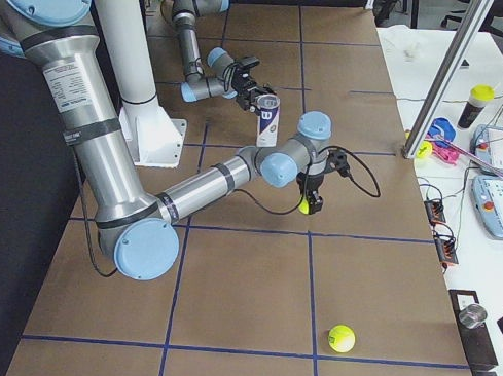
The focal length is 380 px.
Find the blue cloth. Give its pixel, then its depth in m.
(441, 130), 1.676 m
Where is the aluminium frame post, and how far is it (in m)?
(473, 19), 1.021 m
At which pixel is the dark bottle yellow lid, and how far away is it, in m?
(480, 94), 1.562 m
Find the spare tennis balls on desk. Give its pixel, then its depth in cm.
(426, 149), 155.0 cm
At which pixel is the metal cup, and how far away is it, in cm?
(470, 316), 108.0 cm
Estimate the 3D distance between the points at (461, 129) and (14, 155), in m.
1.766
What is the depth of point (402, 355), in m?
1.009
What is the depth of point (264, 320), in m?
1.068
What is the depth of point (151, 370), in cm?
98.7
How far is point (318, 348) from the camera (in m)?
1.021
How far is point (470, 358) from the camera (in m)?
1.028
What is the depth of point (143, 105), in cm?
127.8
